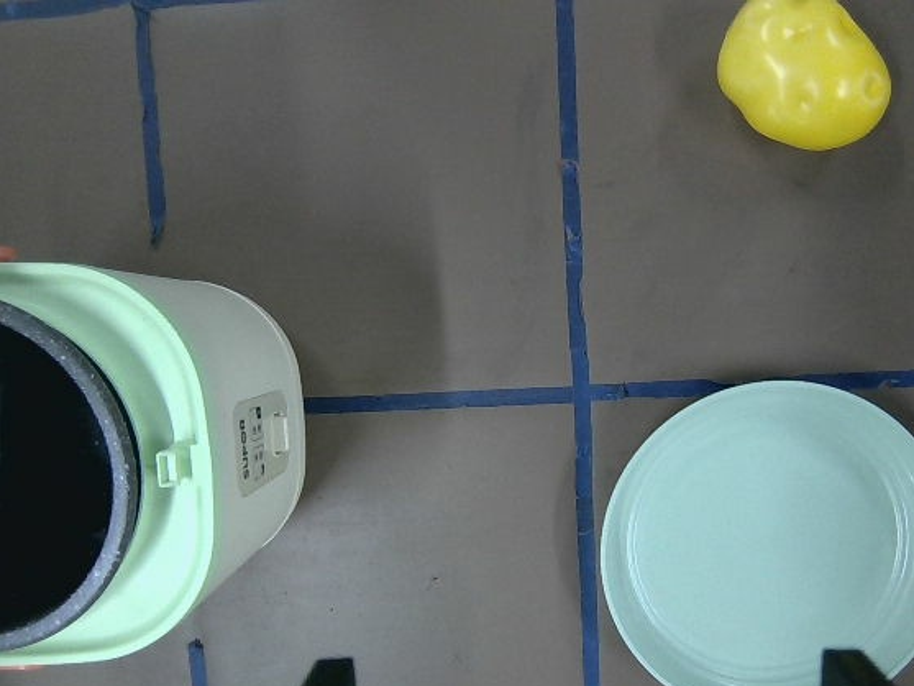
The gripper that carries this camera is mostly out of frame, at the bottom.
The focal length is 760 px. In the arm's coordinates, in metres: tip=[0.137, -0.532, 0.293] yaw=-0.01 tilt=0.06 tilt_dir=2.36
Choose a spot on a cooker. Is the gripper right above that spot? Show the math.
Cooker: at (228, 378)
Where the gripper would land: (571, 465)
Offset right in the picture ≈ -0.150 m
Offset up in the picture ≈ 0.060 m
Picture right, in the arm's axes = (cos(yaw), sin(yaw)) = (cos(-0.01), sin(-0.01)) = (1.000, -0.010)
Picture up, in the arm's axes = (-sin(yaw), cos(yaw)) = (0.010, 1.000)
Move = offset right × picture right + offset up × picture up = -0.150 × (1.000, -0.010) + 0.060 × (0.010, 1.000) = (-0.149, 0.061) m
New position = tip + move = (0.137, -0.532) + (-0.149, 0.061) = (-0.012, -0.471) m
Distance to move = √((-0.149)² + 0.061²) = 0.161 m
Lined up (within 0.02 m)? 0.161 ≥ 0.02, so no
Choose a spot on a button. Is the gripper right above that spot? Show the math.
Button: at (279, 434)
Where the gripper would land: (571, 465)
Offset right in the picture ≈ -0.147 m
Offset up in the picture ≈ 0.030 m
Picture right, in the arm's axes = (cos(yaw), sin(yaw)) = (cos(-0.01), sin(-0.01)) = (1.000, -0.010)
Picture up, in the arm's axes = (-sin(yaw), cos(yaw)) = (0.010, 1.000)
Move = offset right × picture right + offset up × picture up = -0.147 × (1.000, -0.010) + 0.030 × (0.010, 1.000) = (-0.147, 0.031) m
New position = tip + move = (0.137, -0.532) + (-0.147, 0.031) = (-0.010, -0.501) m
Distance to move = √((-0.147)² + 0.031²) = 0.150 m
Lined up (within 0.02 m)? 0.150 ≥ 0.02, so no
